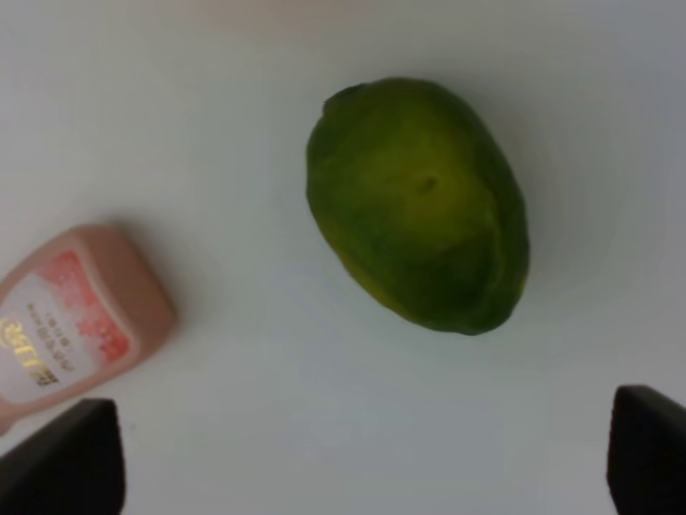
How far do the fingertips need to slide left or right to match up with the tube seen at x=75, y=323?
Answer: 0.099 m to the left
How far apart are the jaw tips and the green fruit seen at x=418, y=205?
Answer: 0.082 m
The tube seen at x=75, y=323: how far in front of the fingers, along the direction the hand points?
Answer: 0.108 m
